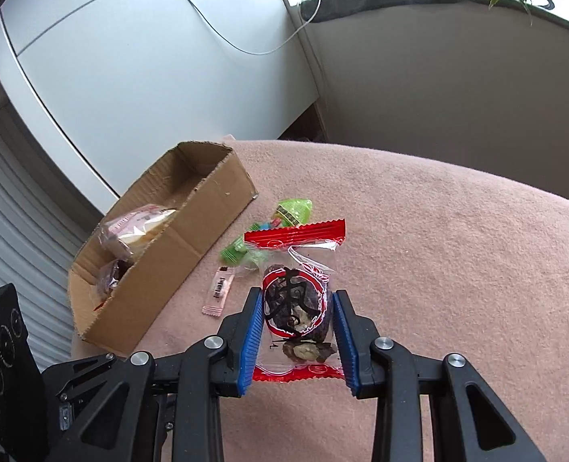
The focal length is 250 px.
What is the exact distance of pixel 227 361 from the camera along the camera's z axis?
0.073 metres

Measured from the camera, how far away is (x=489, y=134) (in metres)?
0.435

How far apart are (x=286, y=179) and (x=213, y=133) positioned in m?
0.278

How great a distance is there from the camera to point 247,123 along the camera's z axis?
0.531 m

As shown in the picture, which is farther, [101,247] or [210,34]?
[210,34]

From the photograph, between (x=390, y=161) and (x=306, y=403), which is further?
(x=390, y=161)

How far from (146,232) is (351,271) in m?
0.207

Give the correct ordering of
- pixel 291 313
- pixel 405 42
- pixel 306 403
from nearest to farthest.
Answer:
pixel 291 313 < pixel 306 403 < pixel 405 42

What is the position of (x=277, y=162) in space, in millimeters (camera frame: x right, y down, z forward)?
(-9, -87, 308)

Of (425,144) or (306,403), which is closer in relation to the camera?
(306,403)

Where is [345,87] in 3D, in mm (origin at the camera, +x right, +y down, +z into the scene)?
(173, -417, 621)

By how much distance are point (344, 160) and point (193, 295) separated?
0.702 ft

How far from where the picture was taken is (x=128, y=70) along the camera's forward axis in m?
0.286

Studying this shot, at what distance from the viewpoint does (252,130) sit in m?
0.548

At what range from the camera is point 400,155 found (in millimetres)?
240

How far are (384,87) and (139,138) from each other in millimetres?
593

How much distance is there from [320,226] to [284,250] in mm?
23

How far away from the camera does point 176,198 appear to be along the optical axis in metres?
0.346

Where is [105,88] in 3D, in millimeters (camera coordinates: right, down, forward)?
(-289, -227, 269)

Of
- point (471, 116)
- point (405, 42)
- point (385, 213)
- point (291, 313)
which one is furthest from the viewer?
point (471, 116)

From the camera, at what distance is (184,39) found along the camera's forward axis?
0.337 metres

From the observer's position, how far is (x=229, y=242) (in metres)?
0.253

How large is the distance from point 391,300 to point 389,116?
627 mm
